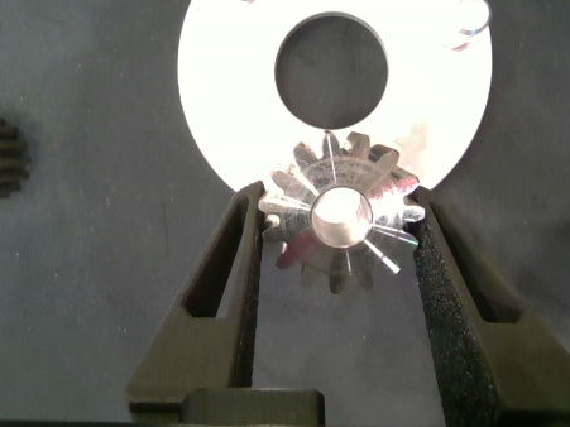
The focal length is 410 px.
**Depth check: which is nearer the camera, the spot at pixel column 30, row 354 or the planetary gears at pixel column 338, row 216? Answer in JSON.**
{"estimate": "planetary gears at pixel column 338, row 216"}

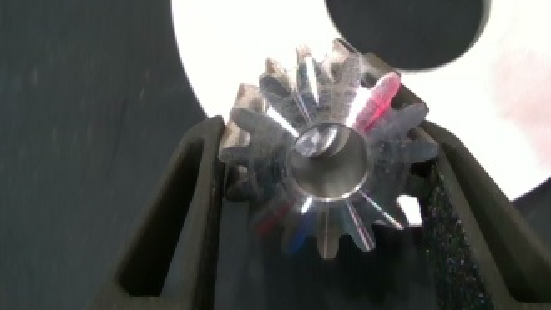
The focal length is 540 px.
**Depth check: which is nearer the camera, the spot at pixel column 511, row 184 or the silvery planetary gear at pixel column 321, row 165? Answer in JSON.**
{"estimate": "silvery planetary gear at pixel column 321, row 165"}

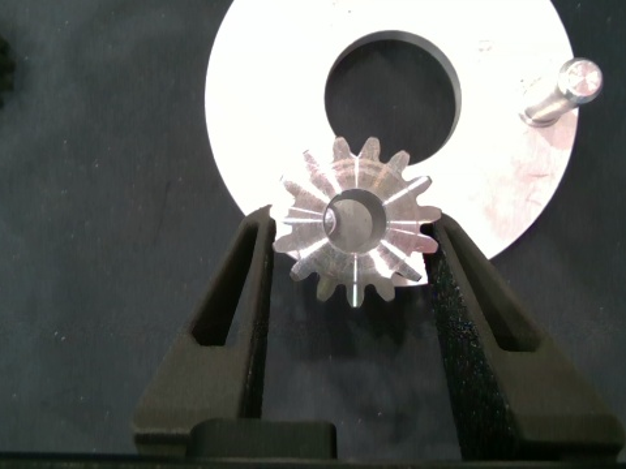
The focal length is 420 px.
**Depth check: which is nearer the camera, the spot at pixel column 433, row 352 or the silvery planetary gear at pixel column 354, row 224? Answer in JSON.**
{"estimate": "silvery planetary gear at pixel column 354, row 224"}

